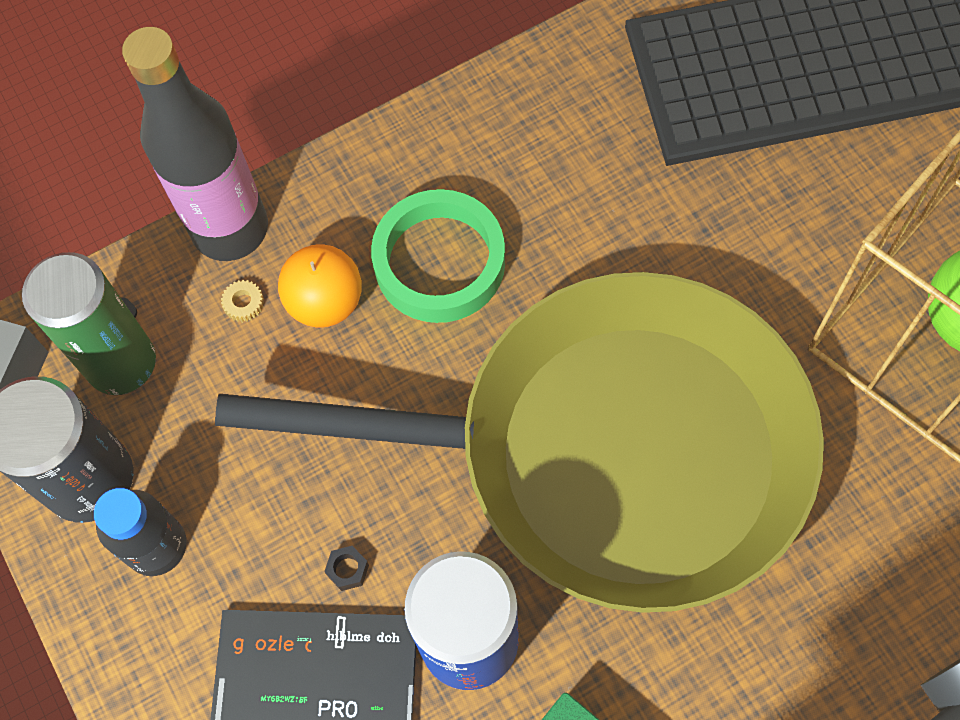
(1) Which has the lower depth value, the can at (x=463, y=619) or the pan?
Solution: The can
(2) Quick check: width of the roll of tape?
Solution: 9.6 cm
(3) What is the direct line distance between the roll of tape at (x=431, y=209) and the can at (x=463, y=619)?
Solution: 34.5 cm
(4) will need to grip the can at (x=463, y=619), how wide is it
Solution: 6.4 cm
